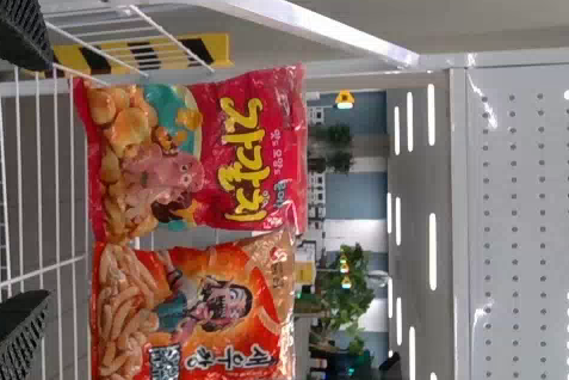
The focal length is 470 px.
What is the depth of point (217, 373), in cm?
48.2
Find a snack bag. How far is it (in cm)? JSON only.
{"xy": [185, 318], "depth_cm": 44.5}
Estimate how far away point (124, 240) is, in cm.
45.3
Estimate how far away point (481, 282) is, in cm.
46.1
